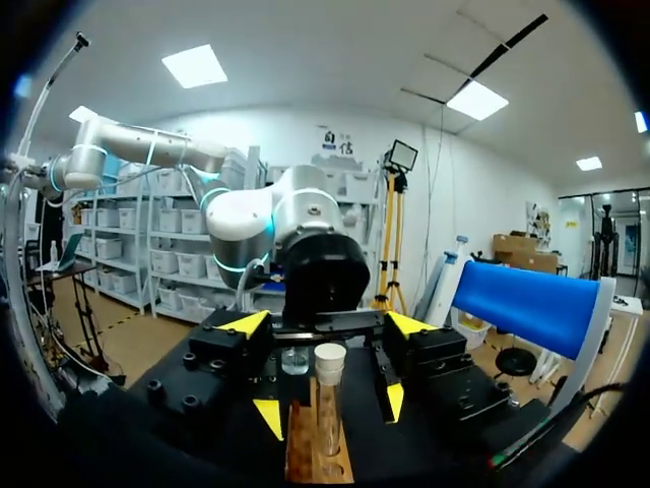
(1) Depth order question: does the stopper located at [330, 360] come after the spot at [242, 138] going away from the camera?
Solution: Nope
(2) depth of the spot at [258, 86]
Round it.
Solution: 1.9 meters
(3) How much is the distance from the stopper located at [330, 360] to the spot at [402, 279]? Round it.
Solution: 2.5 meters
